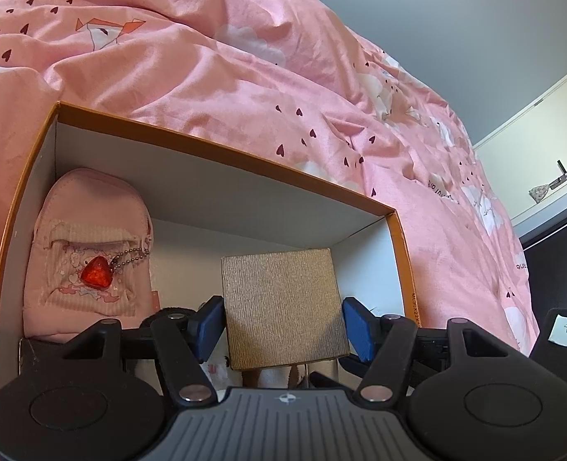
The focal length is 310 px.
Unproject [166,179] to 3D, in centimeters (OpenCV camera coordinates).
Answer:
(-8.4, -3.7, 20.9)

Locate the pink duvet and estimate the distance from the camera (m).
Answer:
(244, 57), 0.457 m

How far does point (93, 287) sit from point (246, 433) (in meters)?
0.157

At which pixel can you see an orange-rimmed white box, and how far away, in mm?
(220, 148), 187 mm

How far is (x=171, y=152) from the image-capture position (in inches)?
7.24

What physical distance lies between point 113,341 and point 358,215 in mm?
247

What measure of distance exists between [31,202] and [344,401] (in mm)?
174

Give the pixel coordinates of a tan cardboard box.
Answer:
(284,309)

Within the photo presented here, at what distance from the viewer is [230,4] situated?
0.428 meters

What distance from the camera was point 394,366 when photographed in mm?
68

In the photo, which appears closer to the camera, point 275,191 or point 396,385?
point 396,385

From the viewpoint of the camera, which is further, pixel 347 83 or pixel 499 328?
pixel 347 83

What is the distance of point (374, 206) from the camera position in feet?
0.892

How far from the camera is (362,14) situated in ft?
4.935

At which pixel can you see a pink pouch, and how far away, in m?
(87,251), 0.164 m

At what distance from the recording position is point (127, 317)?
0.168 metres

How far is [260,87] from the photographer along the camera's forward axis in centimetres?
40.8

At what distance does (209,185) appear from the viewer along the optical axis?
0.729ft

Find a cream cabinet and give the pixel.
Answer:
(554, 139)

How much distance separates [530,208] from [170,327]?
2.368m

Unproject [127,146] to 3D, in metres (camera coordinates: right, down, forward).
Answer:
(-0.099, -0.053, 0.173)

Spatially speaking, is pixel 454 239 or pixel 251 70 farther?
pixel 251 70
